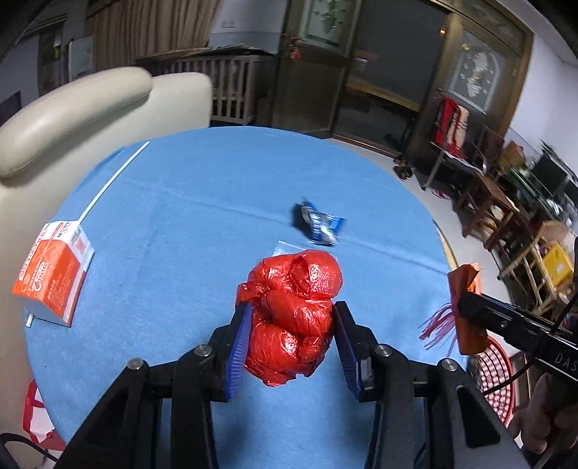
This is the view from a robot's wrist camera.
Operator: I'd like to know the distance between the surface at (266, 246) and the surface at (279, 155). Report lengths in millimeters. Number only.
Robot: 328
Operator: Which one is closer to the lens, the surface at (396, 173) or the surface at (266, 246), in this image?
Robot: surface at (266, 246)
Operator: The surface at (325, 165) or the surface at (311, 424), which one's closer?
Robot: surface at (311, 424)
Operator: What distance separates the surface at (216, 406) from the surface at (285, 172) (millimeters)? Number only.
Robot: 490
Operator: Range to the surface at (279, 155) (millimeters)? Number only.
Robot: 596
